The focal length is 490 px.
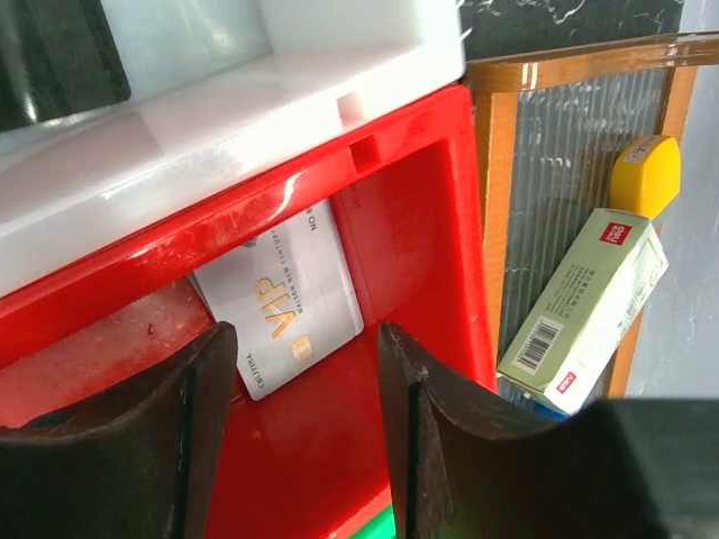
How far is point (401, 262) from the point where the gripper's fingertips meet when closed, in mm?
41

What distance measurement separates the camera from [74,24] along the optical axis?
0.13 meters

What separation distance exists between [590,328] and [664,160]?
0.11 meters

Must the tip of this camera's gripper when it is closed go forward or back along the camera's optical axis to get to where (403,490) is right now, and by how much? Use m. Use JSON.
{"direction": "back", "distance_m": 0.047}

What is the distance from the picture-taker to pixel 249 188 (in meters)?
0.09

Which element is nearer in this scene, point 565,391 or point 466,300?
point 466,300

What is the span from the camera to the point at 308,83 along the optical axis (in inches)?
4.16

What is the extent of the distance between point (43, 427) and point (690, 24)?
1.345ft

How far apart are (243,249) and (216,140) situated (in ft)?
0.29

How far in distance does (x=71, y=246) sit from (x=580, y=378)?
0.27 metres

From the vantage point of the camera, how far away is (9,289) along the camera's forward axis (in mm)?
74

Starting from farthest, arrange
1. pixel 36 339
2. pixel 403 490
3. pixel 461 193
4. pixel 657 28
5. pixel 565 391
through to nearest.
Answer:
pixel 657 28 → pixel 565 391 → pixel 461 193 → pixel 403 490 → pixel 36 339

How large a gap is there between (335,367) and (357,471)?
0.164 ft

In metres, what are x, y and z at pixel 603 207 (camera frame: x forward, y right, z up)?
(0.298, 0.145, 0.037)

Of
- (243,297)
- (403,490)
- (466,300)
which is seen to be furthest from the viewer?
(243,297)

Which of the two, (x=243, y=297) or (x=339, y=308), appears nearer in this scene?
(x=243, y=297)

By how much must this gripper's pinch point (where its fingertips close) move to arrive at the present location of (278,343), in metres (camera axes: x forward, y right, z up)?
(0.046, -0.016, -0.010)

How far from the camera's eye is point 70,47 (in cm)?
12.9

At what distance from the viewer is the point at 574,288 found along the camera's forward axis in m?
0.28

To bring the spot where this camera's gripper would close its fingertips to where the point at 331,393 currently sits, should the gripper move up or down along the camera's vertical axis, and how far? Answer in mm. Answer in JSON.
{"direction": "down", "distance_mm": 30}

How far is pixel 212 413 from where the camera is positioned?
0.12 meters

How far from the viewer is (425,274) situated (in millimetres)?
158

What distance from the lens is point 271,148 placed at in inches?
3.63

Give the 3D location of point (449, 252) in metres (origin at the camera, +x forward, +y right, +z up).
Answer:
(0.141, 0.025, 0.005)

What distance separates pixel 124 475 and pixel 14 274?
0.121 feet

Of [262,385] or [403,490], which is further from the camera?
[262,385]

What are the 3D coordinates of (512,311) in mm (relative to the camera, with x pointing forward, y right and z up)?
(285, 88, -24)
